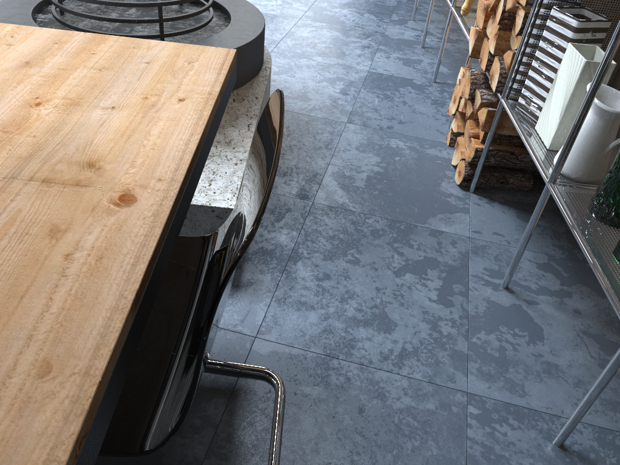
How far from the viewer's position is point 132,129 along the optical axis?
0.94m

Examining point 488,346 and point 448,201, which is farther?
point 448,201

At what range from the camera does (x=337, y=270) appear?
1.78 metres

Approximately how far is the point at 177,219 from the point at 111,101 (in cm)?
34

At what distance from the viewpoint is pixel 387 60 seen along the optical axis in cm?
331

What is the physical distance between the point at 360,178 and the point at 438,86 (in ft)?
3.81

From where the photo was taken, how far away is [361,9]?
4.09 metres

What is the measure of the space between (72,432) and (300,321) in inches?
43.7

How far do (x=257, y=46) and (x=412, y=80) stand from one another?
1191mm

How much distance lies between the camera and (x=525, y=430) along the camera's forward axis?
1379 mm

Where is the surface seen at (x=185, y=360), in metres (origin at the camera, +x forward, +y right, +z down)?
(0.91, -0.21, 0.22)

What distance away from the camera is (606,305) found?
178cm

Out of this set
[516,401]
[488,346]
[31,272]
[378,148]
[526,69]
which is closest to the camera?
[31,272]

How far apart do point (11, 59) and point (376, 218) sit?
51.1 inches

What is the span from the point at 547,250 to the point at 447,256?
0.40 metres

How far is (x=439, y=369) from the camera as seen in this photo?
1503mm

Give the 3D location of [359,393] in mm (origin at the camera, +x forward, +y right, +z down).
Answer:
(1416, 132, 427)

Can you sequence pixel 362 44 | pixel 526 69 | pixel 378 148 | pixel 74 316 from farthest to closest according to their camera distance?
1. pixel 362 44
2. pixel 378 148
3. pixel 526 69
4. pixel 74 316

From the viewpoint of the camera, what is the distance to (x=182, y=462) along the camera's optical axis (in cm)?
123

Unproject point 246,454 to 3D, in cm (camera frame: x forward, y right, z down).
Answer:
(126, -15, 52)

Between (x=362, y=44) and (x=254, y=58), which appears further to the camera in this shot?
(x=362, y=44)

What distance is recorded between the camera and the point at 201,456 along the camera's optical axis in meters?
1.24

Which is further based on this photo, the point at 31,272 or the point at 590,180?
the point at 590,180
